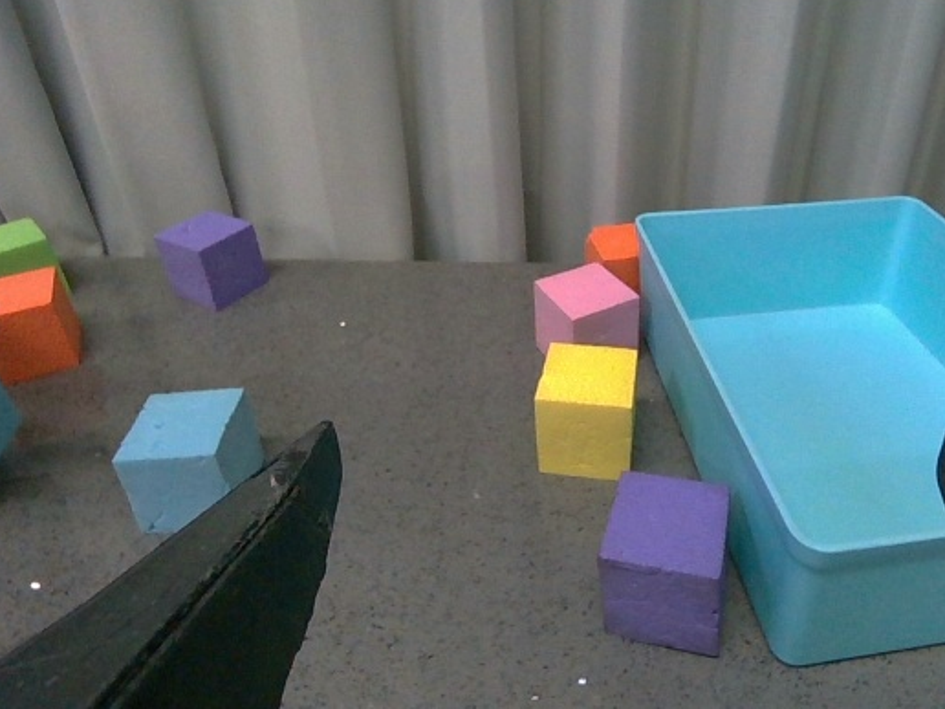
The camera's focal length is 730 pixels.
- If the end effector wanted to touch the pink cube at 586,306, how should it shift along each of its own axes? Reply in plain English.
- The fingertips will meet the pink cube at 586,306 after a gripper-frame move of 0.6 cm right, 21.0 cm down and 36.6 cm forward.
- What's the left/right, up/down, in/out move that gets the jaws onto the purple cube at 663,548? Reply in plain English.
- Move the gripper 3.8 cm right, 21.3 cm down and 15.8 cm forward.
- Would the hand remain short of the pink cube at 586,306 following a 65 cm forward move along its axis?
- no
